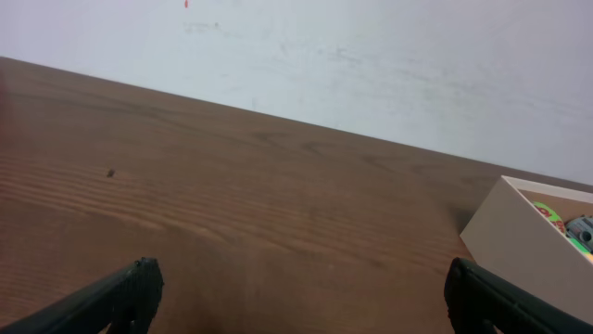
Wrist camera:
The sideways correction needed to align the end effector with the box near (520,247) is 9 inches to the right.
Measured along the approach axis, the fingertips are short of the box by 7 inches.
